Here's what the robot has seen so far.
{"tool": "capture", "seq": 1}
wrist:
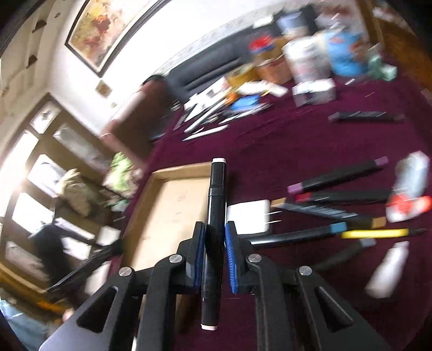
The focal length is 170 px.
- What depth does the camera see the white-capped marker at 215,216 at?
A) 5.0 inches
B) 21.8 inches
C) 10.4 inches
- A) 5.0 inches
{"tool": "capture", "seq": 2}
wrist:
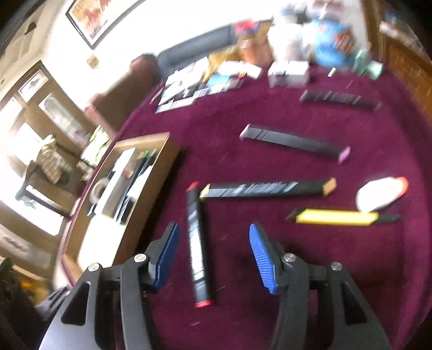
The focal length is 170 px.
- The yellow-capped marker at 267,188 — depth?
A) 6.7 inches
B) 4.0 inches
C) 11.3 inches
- A) 6.7 inches
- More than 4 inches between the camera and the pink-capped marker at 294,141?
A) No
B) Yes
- B) Yes
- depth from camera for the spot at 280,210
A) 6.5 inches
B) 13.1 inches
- A) 6.5 inches
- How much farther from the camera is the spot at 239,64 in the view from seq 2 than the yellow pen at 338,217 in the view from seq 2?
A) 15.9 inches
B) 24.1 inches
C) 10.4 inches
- C) 10.4 inches
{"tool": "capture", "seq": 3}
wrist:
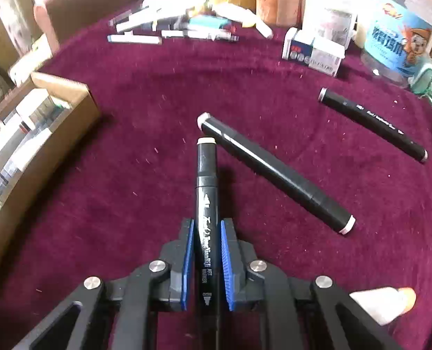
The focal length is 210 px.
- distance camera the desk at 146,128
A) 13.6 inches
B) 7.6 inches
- B) 7.6 inches
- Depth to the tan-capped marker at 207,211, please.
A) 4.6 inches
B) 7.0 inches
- A) 4.6 inches
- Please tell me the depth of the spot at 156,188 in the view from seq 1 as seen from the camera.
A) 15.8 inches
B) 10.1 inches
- A) 15.8 inches
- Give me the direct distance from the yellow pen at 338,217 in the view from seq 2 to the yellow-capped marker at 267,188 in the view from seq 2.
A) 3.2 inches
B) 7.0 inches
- A) 3.2 inches
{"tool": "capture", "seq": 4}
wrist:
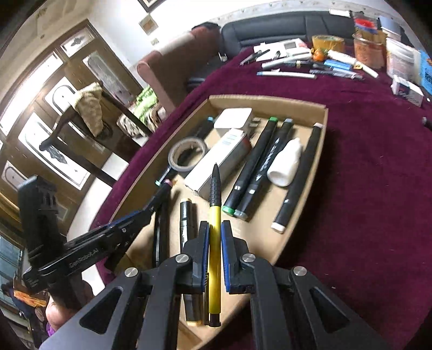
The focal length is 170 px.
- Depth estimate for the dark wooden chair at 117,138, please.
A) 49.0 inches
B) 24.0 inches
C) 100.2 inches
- B) 24.0 inches
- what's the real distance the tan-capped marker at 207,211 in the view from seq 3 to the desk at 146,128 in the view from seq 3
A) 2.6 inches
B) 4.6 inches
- B) 4.6 inches
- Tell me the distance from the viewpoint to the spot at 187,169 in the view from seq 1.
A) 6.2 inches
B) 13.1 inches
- B) 13.1 inches
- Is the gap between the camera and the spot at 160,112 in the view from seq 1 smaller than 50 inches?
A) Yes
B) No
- B) No
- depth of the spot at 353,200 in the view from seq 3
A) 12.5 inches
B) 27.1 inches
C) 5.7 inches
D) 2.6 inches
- C) 5.7 inches
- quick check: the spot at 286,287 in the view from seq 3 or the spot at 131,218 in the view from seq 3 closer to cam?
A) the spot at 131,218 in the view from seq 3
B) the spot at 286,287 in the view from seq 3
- B) the spot at 286,287 in the view from seq 3
